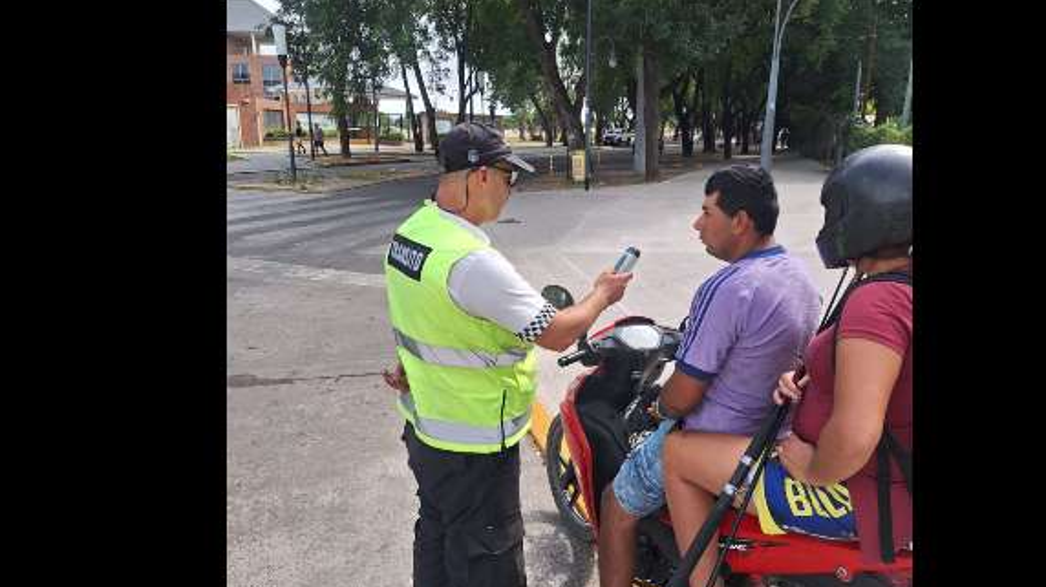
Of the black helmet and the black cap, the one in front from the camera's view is the black helmet.
